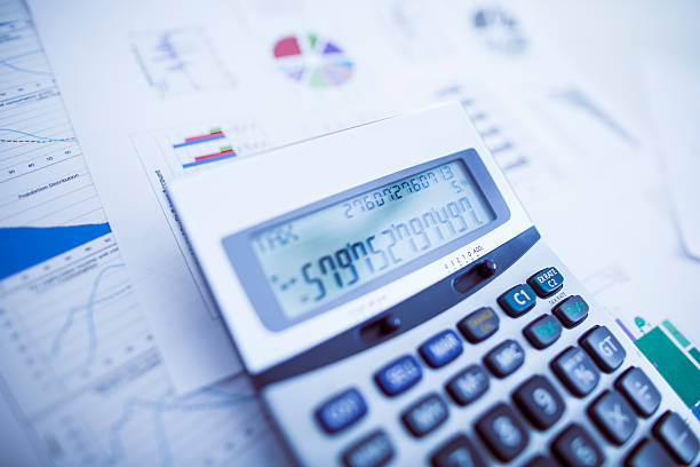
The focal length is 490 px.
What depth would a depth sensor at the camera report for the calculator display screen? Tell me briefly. Depth: 14.5 centimetres.
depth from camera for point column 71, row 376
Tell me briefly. Somewhere near 13.1 centimetres.
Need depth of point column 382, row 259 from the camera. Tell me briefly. 14.5 centimetres or so.
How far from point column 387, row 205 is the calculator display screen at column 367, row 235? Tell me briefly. approx 1.2 centimetres
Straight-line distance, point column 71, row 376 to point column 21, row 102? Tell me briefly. Somewhere around 9.8 centimetres.
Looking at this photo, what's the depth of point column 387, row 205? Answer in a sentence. The depth is 15.1 centimetres.
